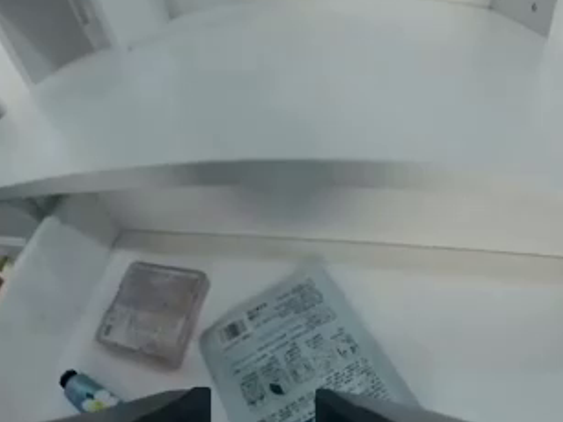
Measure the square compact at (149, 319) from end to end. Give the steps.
Real span ≈ 8.2 cm
Edges: (137, 356), (167, 267)
Span in the image = √((167 − 137)² + (356 − 267)²) = 94 px
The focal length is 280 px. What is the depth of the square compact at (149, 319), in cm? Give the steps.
Depth = focal length × real span / span in the image = 280 × 8.2 / 94 = 24.4 cm
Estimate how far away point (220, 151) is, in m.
0.13
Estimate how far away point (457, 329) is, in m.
0.18
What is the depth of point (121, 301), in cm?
23.8
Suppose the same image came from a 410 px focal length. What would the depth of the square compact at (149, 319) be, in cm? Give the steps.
Depth = focal length × real span / span in the image = 410 × 8.2 / 94 = 35.8 cm
